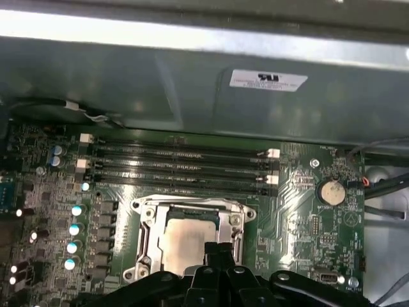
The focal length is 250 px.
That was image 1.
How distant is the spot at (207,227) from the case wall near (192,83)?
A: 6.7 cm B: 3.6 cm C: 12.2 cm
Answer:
C
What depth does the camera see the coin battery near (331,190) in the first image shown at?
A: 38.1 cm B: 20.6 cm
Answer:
B
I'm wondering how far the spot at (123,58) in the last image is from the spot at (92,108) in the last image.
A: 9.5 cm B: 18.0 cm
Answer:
A
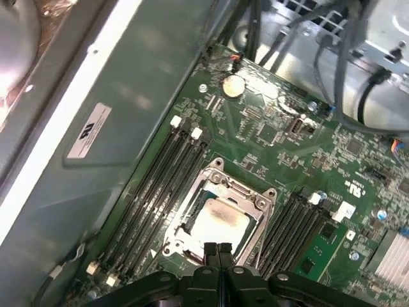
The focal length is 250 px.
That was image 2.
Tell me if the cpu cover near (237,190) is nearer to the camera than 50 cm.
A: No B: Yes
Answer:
B
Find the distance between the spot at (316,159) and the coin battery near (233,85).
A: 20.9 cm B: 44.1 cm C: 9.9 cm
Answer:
C
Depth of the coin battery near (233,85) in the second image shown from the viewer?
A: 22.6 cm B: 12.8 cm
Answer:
A
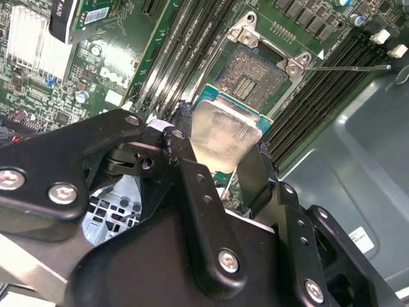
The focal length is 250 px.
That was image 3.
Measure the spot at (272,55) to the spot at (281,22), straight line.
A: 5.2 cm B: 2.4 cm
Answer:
B
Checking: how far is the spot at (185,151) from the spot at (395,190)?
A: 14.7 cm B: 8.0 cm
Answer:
A
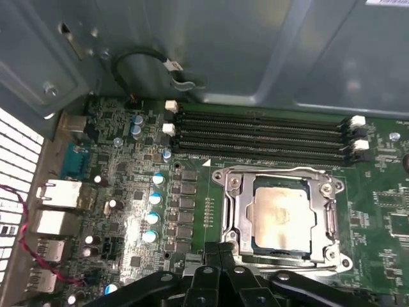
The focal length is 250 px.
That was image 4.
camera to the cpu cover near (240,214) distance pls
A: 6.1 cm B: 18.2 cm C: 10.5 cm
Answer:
B
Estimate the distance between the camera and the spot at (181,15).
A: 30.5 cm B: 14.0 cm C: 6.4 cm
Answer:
B
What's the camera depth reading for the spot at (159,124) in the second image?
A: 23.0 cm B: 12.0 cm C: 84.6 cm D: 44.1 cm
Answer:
A
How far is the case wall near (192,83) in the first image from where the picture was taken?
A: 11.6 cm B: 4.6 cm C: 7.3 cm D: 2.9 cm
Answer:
A
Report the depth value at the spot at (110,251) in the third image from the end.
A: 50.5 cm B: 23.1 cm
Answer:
B
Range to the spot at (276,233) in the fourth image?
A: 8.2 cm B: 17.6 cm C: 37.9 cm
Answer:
B
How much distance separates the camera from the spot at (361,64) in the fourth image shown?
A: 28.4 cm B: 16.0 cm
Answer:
B
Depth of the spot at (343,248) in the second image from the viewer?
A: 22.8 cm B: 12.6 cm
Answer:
A
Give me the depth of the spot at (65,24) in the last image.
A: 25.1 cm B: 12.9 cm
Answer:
B
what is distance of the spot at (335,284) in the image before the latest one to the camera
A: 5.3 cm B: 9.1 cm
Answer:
B
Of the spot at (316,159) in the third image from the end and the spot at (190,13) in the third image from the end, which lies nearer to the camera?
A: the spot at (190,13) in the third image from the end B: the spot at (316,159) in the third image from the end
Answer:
A
